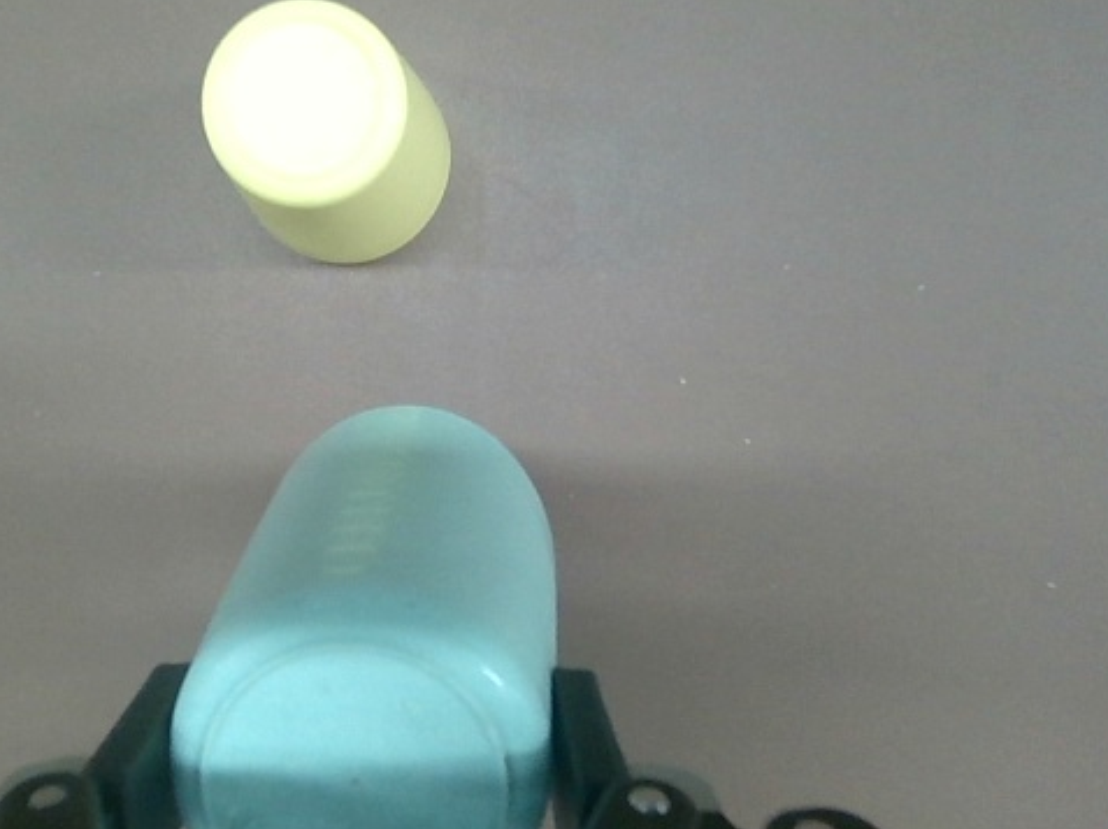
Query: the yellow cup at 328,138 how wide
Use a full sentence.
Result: In reality, the yellow cup at 328,138 is 58 mm wide.
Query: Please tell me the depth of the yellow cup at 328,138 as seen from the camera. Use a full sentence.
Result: In this image, the depth of the yellow cup at 328,138 is roughly 241 mm.
